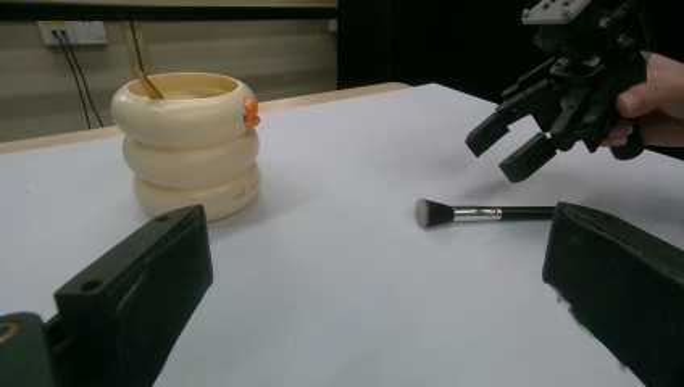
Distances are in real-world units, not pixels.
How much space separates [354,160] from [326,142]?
0.054 meters

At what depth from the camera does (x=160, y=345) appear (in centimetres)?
7.3

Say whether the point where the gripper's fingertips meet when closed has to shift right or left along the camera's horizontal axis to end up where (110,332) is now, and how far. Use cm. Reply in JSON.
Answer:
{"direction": "left", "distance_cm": 5.0}

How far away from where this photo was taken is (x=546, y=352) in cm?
20.2

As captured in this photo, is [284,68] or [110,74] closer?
[110,74]

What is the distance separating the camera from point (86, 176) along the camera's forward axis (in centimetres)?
32.8

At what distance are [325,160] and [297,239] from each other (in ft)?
0.458

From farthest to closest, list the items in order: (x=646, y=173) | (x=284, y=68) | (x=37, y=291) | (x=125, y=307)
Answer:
1. (x=284, y=68)
2. (x=646, y=173)
3. (x=37, y=291)
4. (x=125, y=307)

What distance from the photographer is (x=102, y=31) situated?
1199 mm

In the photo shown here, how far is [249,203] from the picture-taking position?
30.2 cm

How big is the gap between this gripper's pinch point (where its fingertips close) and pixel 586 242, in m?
0.058

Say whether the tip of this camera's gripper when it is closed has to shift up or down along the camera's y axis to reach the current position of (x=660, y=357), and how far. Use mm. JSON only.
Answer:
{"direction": "down", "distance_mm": 20}

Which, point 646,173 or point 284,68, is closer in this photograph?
point 646,173

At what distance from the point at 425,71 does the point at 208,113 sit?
134.0cm

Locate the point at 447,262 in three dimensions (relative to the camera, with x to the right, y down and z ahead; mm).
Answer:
(80, 52, 262)

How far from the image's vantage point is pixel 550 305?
23.2 cm

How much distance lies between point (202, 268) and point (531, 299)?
0.745ft

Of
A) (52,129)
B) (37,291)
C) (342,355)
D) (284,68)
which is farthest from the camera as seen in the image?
(284,68)

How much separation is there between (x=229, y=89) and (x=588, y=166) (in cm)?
42.1

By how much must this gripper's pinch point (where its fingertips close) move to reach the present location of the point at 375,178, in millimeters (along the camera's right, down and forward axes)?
(25, -22, 251)

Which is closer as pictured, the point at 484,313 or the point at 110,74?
the point at 484,313

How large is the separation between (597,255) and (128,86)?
0.293 meters

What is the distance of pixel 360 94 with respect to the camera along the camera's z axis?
27.22 inches

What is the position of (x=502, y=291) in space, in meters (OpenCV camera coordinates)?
(0.112, 0.068, 0.240)

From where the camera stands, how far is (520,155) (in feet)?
0.882

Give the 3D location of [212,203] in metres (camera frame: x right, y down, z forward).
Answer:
(-0.099, 0.009, 0.269)

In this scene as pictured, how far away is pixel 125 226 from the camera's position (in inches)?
10.68
